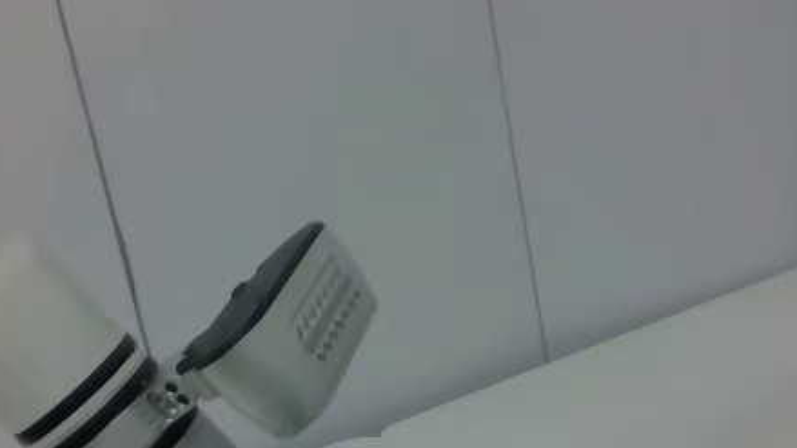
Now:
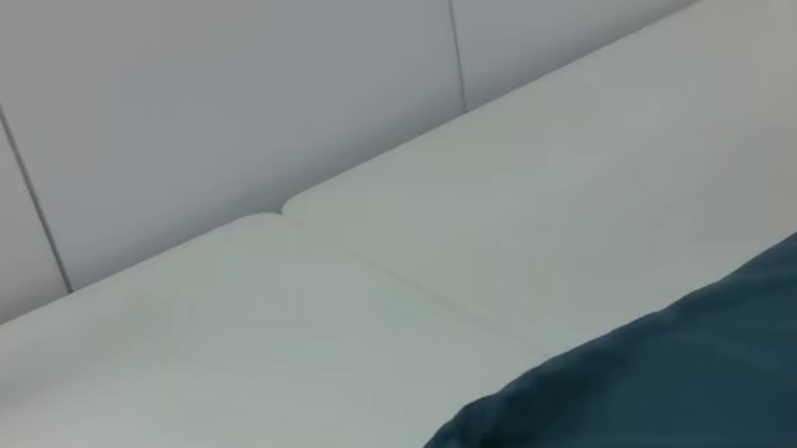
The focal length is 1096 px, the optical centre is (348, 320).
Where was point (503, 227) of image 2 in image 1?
[588, 439]
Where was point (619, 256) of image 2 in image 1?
out of view
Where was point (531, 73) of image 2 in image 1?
[608, 333]
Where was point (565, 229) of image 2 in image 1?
[645, 439]
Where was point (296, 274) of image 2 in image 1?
out of view
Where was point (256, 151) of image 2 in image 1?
[361, 381]
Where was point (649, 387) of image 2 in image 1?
out of view
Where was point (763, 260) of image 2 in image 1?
out of view
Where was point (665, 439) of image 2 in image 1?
out of view
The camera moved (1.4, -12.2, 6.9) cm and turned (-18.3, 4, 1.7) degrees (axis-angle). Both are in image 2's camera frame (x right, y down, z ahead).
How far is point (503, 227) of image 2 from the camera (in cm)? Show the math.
Match in image 1: (588, 439)
Lens distortion: small
Corrected for the turn = (588, 439) rotated by (18.3, -4, -1.7) degrees = (510, 79)
Shift in y = 79 - 227 = -148 px
Pixels from centre = 79 - 320 = -241 px
Depth = (focal length × move down - pixels from centre × move ahead) / shift = (1096 × (-12.2) - (-241) × 6.9) / (-148) = (-13371.2 - (-1662.9)) / (-148) = -11708.3 / (-148) = 79.1 cm
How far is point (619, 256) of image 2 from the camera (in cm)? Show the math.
Match in image 1: out of view, so can't triangulate
Depth by eye ≈ 72.4 cm
